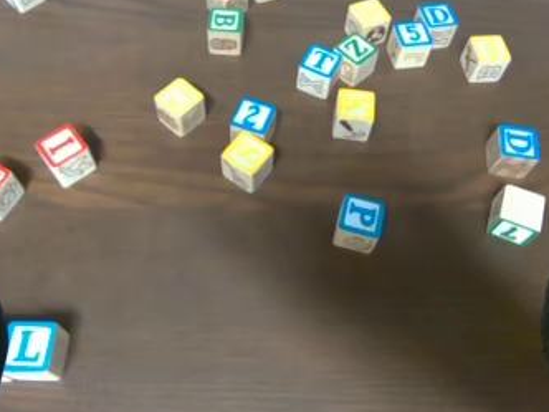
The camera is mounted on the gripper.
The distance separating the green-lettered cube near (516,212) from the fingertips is 34.6 cm.
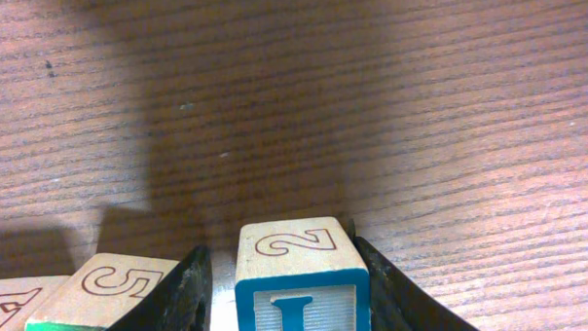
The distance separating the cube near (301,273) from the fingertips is 2.7 cm.
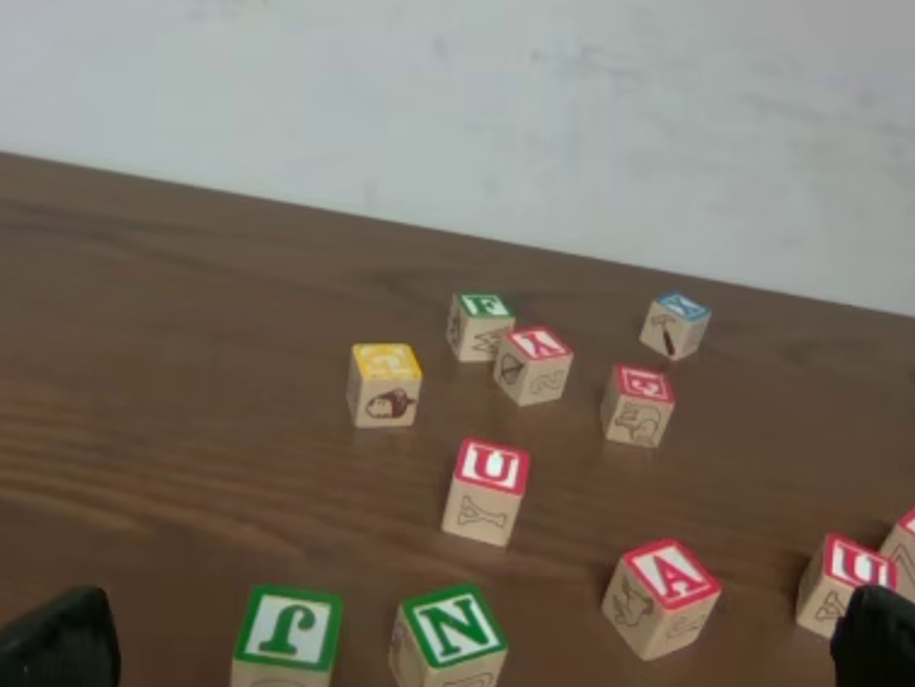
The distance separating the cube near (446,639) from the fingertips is 17.1 cm.
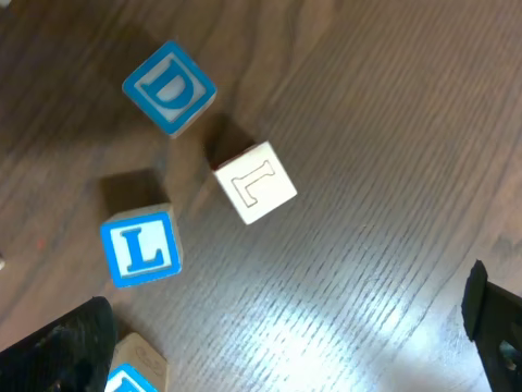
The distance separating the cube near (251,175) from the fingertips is 8.8 cm.
